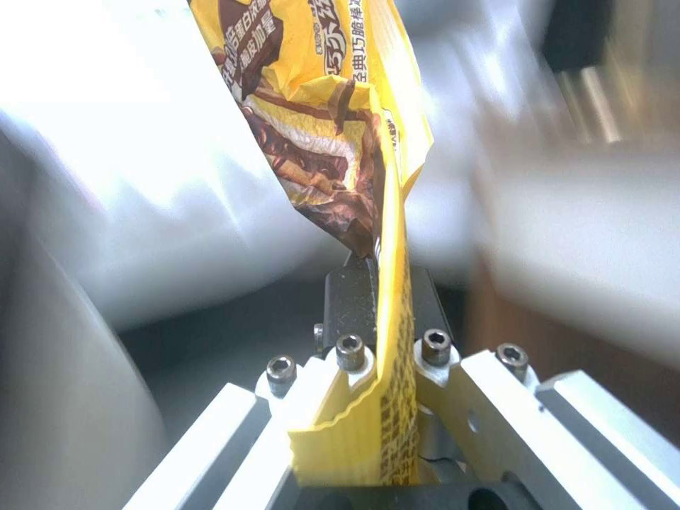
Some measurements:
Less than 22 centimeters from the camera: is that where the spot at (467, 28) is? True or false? false
